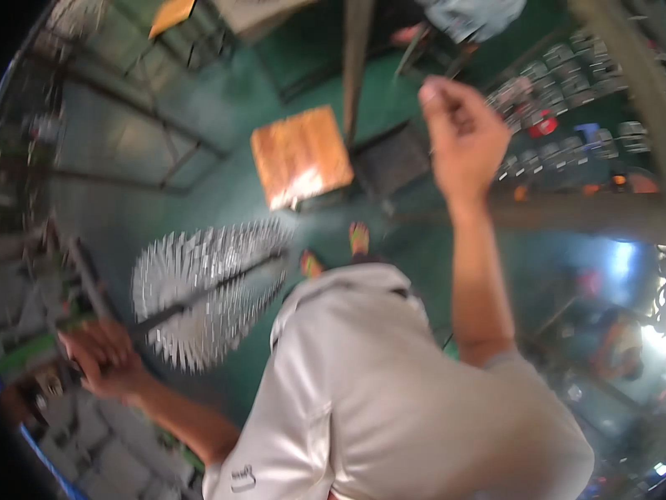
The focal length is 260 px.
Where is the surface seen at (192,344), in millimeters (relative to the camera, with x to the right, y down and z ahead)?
(-230, 151, 348)

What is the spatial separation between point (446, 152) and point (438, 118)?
3.4 cm

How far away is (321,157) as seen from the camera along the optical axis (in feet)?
2.77

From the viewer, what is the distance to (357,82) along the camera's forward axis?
0.49 m

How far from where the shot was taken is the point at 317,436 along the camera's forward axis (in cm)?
16.6

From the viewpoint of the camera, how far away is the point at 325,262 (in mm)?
1481

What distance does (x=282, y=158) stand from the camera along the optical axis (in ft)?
2.79

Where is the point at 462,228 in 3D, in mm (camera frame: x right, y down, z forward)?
(146, -24, 264)

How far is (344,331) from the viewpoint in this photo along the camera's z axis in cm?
29.2

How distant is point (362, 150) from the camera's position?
99.0cm

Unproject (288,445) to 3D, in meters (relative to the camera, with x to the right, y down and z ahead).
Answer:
(-0.043, 0.169, 0.173)

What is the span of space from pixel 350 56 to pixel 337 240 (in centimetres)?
110.6

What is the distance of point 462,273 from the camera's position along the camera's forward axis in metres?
0.29

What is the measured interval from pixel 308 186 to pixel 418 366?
0.75 meters

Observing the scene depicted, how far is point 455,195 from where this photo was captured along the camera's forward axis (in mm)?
232
